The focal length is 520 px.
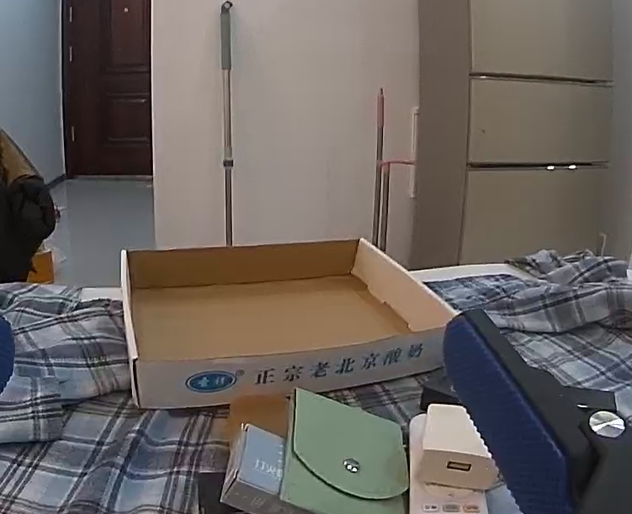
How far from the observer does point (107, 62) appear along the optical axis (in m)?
3.879

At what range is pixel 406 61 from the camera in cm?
171.5

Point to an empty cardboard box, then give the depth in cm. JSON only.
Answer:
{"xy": [282, 310], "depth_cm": 45.7}

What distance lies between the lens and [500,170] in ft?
4.552

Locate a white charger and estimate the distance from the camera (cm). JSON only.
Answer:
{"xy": [456, 458], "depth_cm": 24.3}

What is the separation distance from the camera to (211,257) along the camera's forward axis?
47.4 cm

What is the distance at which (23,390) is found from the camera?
0.284 meters

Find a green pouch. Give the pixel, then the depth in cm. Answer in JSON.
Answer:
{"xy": [345, 462], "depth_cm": 25.3}

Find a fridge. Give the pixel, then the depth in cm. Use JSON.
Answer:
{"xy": [517, 33], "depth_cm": 125.9}

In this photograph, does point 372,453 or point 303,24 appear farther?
point 303,24

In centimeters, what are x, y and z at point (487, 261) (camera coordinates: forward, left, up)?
(148.0, -50.9, -2.7)

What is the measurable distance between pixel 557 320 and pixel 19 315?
0.472 meters

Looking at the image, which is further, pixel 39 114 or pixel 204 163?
pixel 39 114

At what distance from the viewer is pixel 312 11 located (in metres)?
1.616

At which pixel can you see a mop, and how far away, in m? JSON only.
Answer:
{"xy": [227, 117], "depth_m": 1.687}

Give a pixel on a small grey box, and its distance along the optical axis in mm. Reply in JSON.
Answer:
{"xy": [254, 474], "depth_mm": 221}

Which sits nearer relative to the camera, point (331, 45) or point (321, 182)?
point (331, 45)

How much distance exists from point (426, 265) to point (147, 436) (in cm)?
155.7

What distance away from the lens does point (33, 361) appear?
31.0 cm

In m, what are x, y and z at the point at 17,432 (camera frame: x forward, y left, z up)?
(0.261, 0.171, -0.114)

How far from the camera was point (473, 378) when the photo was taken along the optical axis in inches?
4.05

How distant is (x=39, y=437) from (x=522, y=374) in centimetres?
28.3

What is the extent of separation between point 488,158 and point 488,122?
3.93 inches
